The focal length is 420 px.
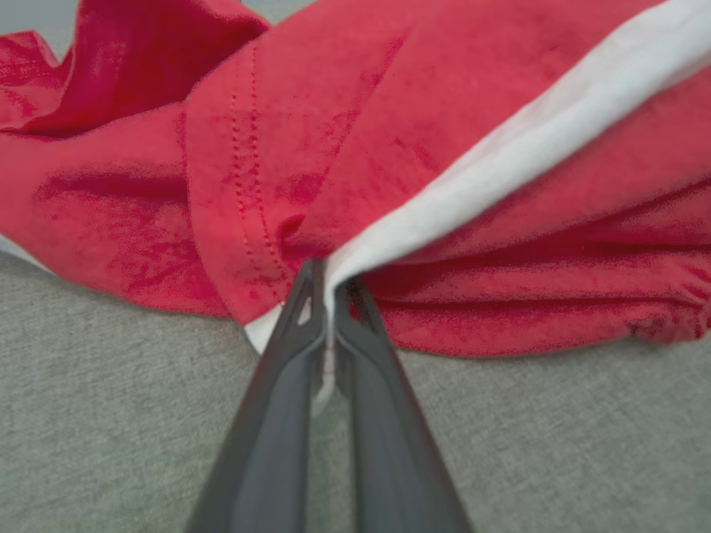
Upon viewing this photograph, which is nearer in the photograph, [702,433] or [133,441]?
[133,441]

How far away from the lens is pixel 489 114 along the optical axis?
95 millimetres

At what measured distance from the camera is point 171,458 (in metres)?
0.090

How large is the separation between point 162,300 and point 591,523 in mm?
117

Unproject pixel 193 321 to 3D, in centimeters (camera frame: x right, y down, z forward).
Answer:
(-4.4, 1.5, 10.9)

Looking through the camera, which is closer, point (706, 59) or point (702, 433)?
point (706, 59)

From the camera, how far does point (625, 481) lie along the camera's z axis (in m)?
0.105

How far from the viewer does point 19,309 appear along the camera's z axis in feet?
0.339

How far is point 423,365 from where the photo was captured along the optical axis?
4.51 inches

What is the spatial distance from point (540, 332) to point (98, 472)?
0.371 ft

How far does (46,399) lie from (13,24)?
53.5 centimetres

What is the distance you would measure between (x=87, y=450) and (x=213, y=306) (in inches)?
1.71

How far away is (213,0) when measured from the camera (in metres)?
0.105

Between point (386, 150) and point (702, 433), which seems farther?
point (702, 433)

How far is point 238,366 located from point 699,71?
12.4cm

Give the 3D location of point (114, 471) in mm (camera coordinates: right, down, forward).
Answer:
(-53, 45, 87)

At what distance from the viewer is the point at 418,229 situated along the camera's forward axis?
9.2 centimetres

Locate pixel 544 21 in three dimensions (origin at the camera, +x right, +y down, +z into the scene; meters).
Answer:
(0.044, -0.057, 0.096)

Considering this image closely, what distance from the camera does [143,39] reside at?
0.347ft

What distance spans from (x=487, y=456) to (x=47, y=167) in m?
0.129

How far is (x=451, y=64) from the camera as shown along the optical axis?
0.097 m
